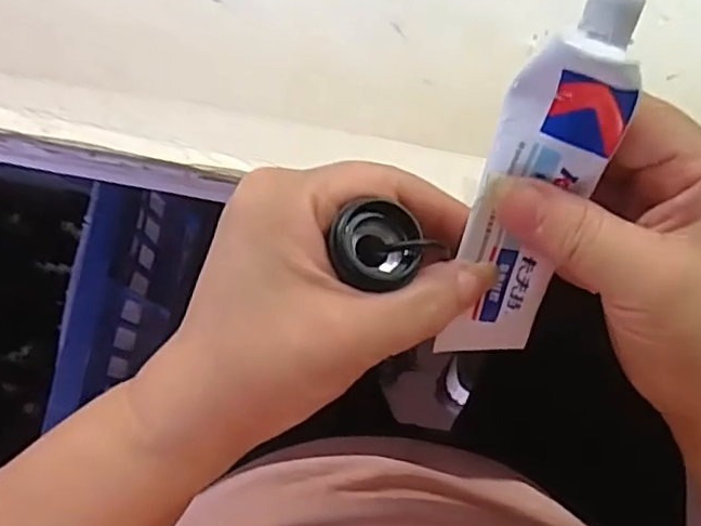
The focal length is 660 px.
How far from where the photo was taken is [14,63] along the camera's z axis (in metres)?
0.288

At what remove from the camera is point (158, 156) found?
0.273 m

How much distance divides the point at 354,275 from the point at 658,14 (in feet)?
0.602

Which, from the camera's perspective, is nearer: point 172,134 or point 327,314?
point 327,314

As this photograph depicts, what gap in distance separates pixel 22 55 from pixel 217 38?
74 millimetres

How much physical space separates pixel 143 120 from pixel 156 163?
17 millimetres

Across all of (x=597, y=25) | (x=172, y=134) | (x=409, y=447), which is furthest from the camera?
(x=409, y=447)

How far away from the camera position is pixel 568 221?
0.195 meters

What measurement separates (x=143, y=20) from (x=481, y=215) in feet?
0.538

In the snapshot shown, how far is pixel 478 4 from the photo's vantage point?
0.280 meters

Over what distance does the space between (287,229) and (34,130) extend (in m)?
0.129

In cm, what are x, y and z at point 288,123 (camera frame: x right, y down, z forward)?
(-2.2, -5.4, 27.7)

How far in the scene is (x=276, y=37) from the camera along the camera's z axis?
28.2cm

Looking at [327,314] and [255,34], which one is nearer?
[327,314]

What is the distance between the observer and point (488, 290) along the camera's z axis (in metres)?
0.221

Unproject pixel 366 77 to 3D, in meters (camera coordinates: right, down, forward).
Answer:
(0.009, -0.074, 0.279)

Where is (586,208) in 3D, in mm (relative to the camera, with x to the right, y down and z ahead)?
(73, -17, 195)

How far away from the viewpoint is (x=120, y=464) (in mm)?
208

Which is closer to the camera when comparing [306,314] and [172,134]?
[306,314]

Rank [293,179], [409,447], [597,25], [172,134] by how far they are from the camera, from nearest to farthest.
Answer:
[597,25] < [293,179] < [172,134] < [409,447]

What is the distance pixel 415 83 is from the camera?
27.5cm

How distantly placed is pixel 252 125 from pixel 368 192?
0.089 metres

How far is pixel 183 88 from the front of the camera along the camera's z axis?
28.0 centimetres
